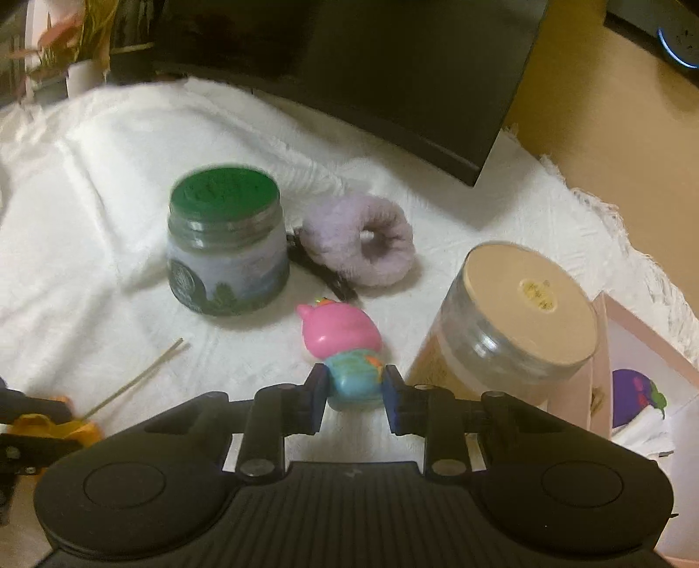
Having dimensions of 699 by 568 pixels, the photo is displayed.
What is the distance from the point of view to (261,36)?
29.8cm

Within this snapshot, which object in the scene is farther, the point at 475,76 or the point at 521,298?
the point at 475,76

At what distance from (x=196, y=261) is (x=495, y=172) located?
0.284m

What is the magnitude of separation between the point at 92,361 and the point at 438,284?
277 mm

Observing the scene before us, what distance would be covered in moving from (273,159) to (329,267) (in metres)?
0.145

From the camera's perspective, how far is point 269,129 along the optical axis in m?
0.354

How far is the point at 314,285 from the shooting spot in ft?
0.843

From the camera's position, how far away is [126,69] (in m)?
0.498

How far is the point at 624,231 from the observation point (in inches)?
10.21

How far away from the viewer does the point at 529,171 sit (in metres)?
0.287

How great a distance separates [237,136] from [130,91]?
12.91 inches

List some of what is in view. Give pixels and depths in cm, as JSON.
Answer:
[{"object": "green-lidded jar", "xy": [227, 244], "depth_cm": 17.0}, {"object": "pink toy", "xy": [344, 344], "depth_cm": 14.9}]

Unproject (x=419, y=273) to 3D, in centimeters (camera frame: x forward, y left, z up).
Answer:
(28.1, -6.0, 2.0)

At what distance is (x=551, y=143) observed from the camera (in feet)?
0.922

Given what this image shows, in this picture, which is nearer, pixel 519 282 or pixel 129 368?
pixel 519 282

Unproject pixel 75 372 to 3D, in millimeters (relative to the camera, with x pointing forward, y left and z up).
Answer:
(156, 182, -51)

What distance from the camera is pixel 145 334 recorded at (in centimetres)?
19.2

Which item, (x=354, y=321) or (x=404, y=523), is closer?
(x=404, y=523)
